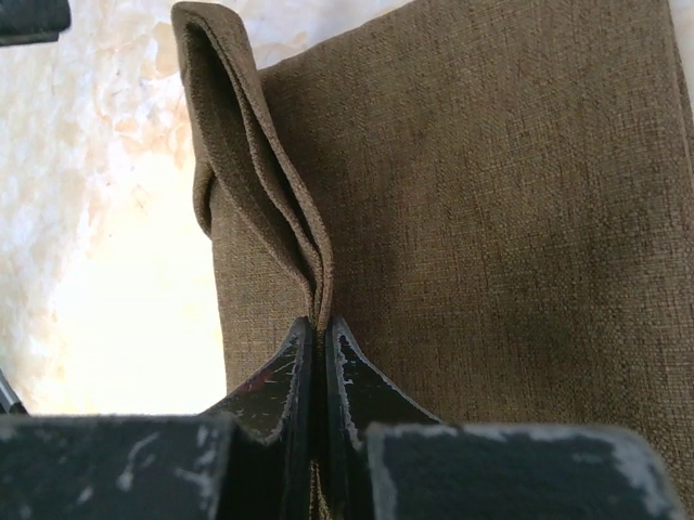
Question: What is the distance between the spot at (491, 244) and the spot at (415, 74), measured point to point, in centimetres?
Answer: 6.3 cm

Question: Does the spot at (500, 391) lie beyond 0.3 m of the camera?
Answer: No

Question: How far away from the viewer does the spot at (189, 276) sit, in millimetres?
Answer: 220 mm

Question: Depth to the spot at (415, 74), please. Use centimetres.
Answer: 15.8 cm

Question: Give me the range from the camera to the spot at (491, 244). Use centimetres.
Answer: 14.4 cm

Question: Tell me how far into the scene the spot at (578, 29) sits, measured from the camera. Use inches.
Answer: 5.3 in

